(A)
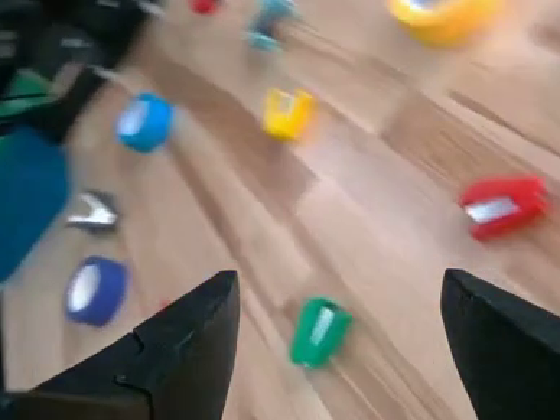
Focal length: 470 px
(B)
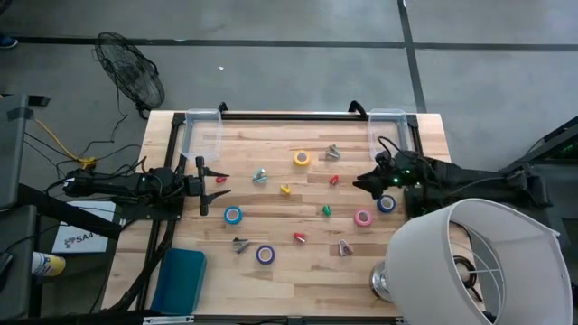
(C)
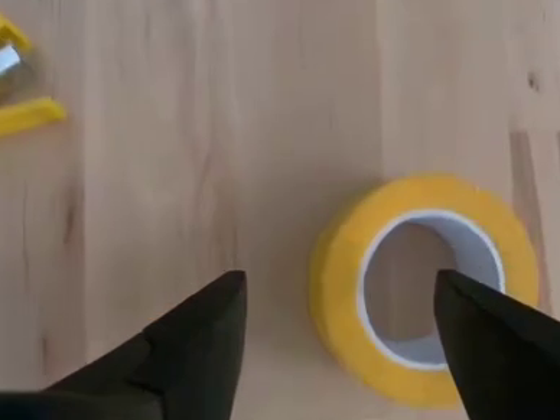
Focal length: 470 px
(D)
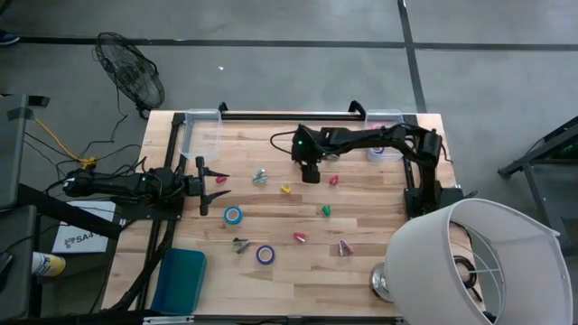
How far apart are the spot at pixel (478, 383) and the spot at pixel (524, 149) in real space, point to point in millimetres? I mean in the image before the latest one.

97 millimetres

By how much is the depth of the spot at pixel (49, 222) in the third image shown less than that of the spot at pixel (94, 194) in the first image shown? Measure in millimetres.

374 millimetres

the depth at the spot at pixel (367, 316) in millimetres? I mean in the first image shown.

258 millimetres

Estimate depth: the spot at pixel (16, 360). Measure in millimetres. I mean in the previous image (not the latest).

135 millimetres

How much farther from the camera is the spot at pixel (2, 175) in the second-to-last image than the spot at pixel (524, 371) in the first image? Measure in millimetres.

66 millimetres

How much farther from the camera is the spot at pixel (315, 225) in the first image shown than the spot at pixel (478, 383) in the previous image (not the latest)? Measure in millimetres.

223 millimetres

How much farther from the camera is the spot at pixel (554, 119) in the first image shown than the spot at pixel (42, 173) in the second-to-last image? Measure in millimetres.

86 millimetres

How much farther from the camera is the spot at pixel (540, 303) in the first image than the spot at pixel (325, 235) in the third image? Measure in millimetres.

70 millimetres

